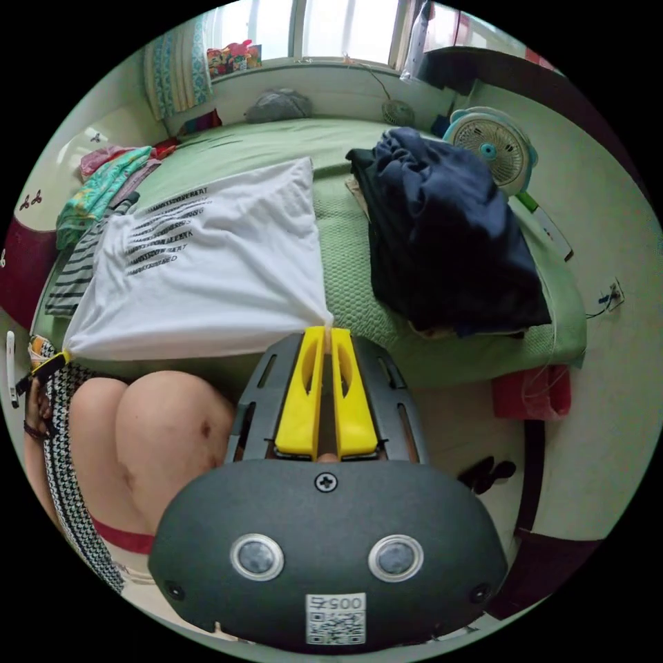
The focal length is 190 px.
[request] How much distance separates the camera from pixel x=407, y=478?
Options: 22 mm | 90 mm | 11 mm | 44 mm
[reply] 44 mm
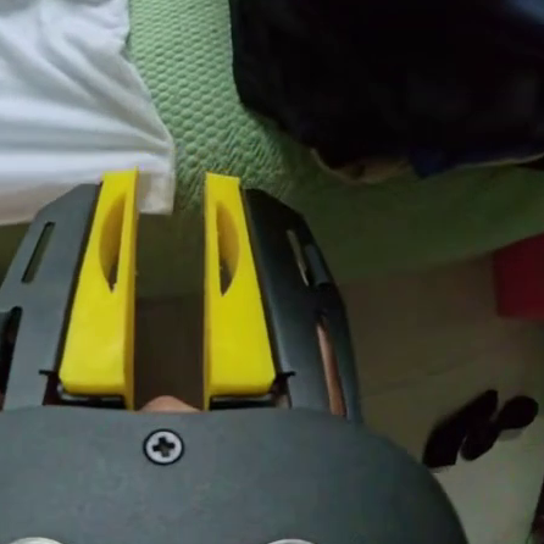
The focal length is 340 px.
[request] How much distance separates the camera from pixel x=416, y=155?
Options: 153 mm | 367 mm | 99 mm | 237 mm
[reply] 153 mm
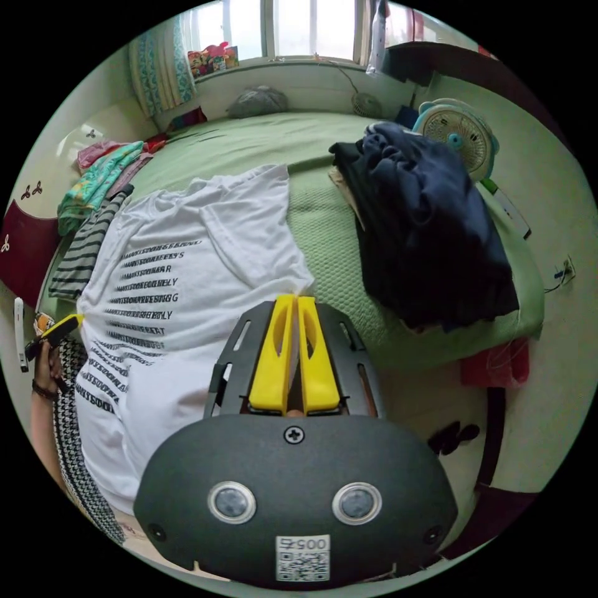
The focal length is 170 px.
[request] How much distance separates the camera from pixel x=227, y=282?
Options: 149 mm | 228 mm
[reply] 228 mm
